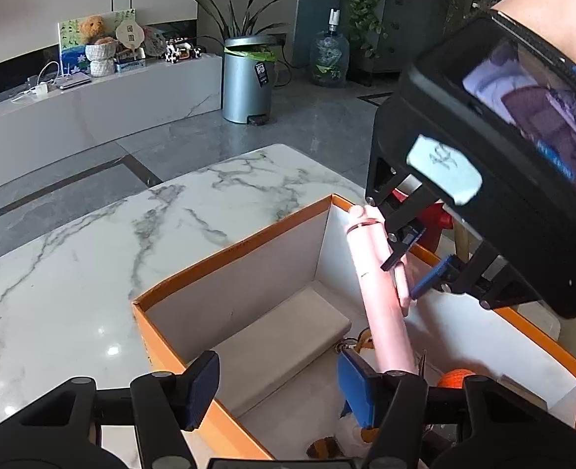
shallower of the spot at (370, 392) and the spot at (23, 56) = the spot at (370, 392)
the spot at (94, 346) camera range = 31 cm
the spot at (369, 10) distance from the spot at (370, 392) = 276 cm
